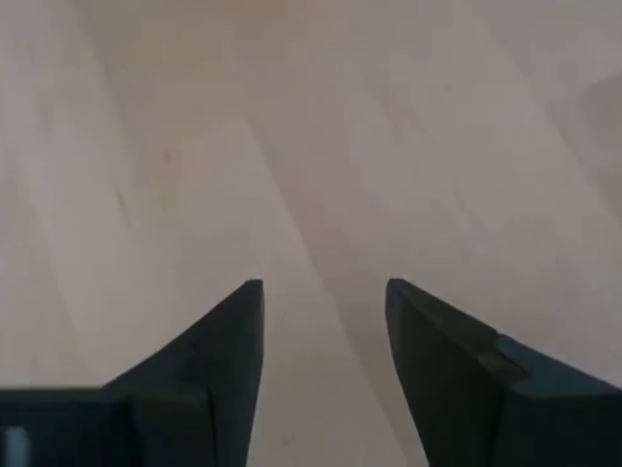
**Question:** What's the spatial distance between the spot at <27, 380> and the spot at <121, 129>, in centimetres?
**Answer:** about 10.8 centimetres

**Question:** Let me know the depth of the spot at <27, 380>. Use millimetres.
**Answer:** about 158 millimetres

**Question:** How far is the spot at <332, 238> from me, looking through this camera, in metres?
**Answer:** about 0.157 metres

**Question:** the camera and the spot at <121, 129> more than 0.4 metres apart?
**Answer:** no

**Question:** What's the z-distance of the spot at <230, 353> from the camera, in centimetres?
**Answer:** about 6.9 centimetres

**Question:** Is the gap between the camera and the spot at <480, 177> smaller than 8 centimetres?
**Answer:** no

